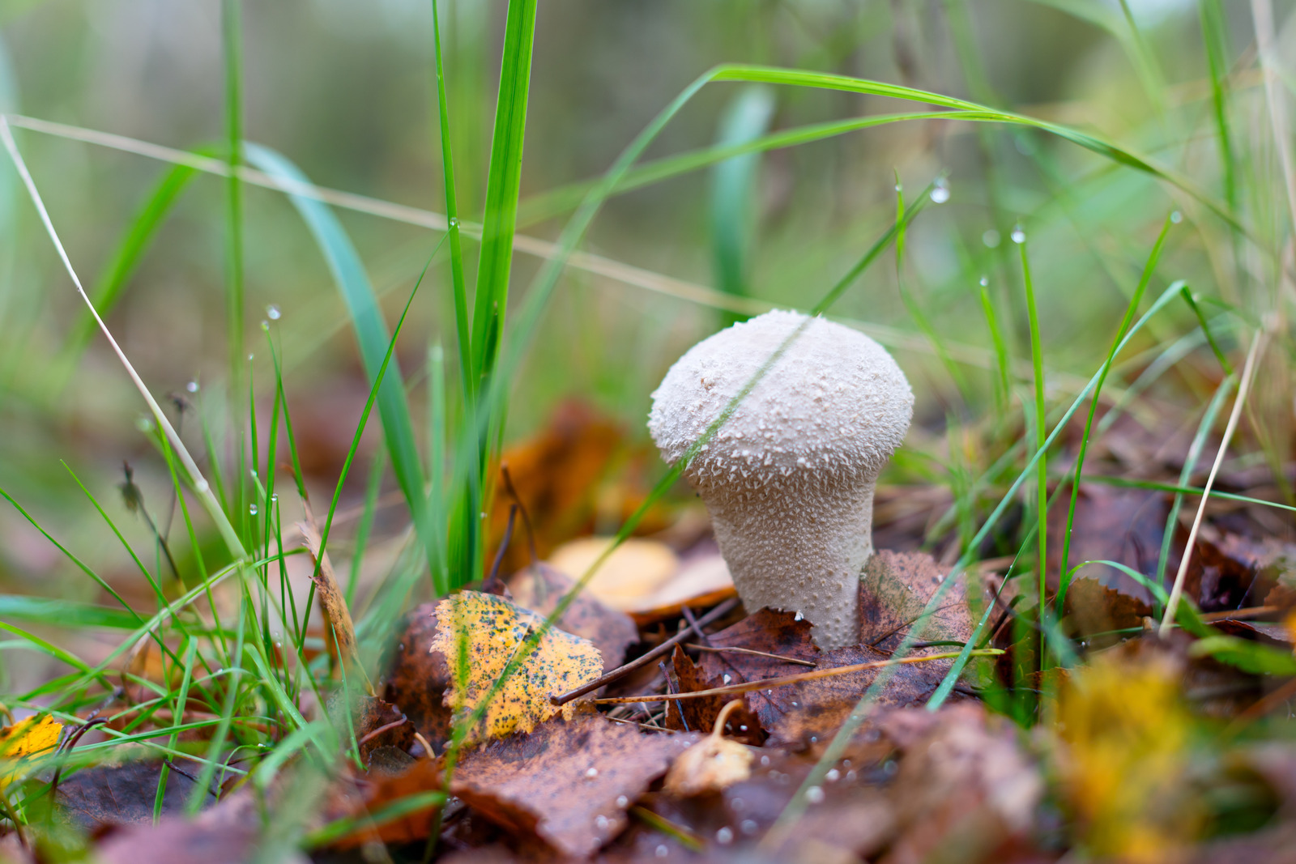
Checking the dry stick located at (792,679) against the blade of grass with dew located at (362,323), the one with less depth is the dry stick.
In camera coordinates, the mushroom stem located at (797,553) has a depth of 16.5 cm.
In the real scene, the dry stick located at (792,679) and the blade of grass with dew located at (362,323) are separated by 11.1 cm, point to point.
Measured in 3D, the distance from the white puffball mushroom located at (788,459) to the mushroom stem located at (797,553) is 2.5 cm.
Between pixel (1106,719) and pixel (549,663), the distance is 8.6 cm.
A straight line from the wet brown leaf located at (878,641) to pixel (782,427) would be 4.2 cm long.
